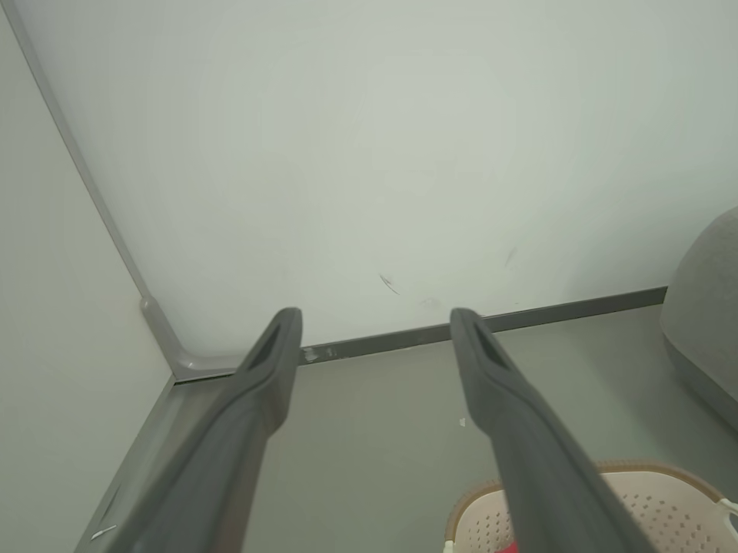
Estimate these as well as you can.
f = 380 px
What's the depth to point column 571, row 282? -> Maybe 80.1 centimetres.
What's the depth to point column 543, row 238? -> Maybe 74.5 centimetres.
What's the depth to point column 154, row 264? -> Maybe 70.6 centimetres.
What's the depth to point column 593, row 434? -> Maybe 58.6 centimetres.
